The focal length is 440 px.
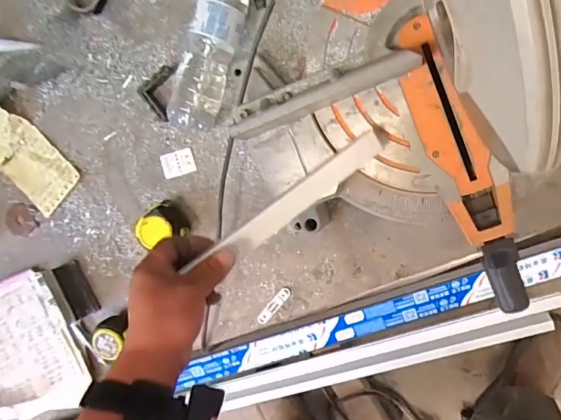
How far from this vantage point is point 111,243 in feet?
2.296

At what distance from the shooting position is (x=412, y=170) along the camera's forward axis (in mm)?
508

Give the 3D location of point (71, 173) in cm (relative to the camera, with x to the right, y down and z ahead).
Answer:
(-32.1, -5.6, 71.4)

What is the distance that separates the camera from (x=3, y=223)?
756 millimetres

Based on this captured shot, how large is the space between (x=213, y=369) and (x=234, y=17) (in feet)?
2.217

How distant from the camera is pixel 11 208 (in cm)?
74.3

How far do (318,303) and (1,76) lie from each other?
24.13 inches

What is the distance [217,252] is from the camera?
411 mm

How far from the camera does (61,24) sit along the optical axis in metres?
0.729

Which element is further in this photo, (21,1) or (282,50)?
(21,1)

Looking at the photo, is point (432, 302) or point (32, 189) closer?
point (32, 189)

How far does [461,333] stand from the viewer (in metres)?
0.824

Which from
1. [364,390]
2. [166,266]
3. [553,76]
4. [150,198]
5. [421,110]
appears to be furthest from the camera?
[364,390]

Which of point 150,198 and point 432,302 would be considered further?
point 432,302

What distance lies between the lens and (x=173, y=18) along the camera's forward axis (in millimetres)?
670

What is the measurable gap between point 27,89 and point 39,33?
0.090 meters

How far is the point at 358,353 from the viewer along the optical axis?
0.884 m

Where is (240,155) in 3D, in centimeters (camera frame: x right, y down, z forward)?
(-5.6, -7.9, 64.6)

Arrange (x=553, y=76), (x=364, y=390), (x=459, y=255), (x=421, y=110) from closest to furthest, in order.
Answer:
(x=553, y=76) < (x=421, y=110) < (x=459, y=255) < (x=364, y=390)

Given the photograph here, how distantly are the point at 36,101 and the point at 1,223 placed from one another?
20.6 centimetres

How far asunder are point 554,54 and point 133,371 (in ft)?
1.106

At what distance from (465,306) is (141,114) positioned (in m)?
0.657

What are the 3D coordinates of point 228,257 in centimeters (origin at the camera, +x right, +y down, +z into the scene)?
(-4.7, 4.4, 41.6)
